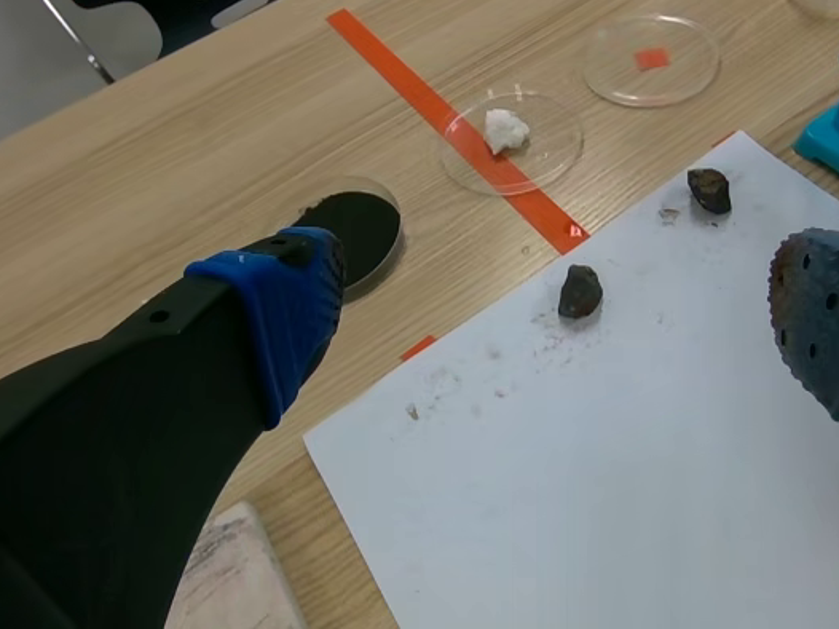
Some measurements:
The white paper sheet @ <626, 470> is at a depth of 27 cm.
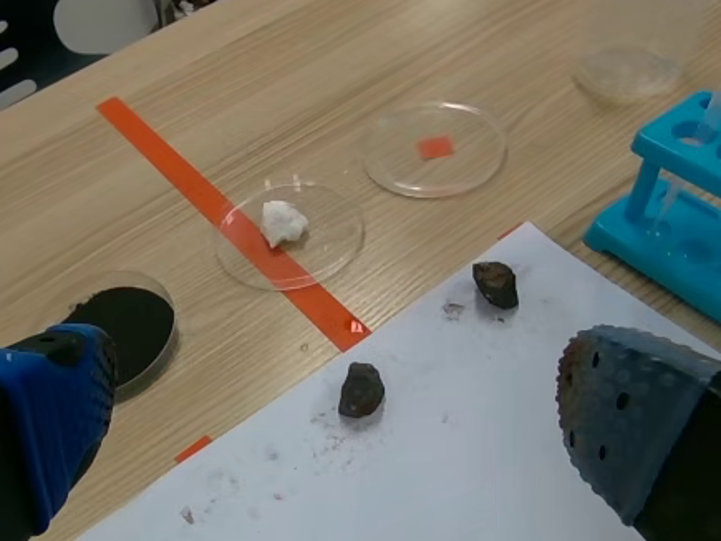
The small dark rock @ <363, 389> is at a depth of 31 cm.
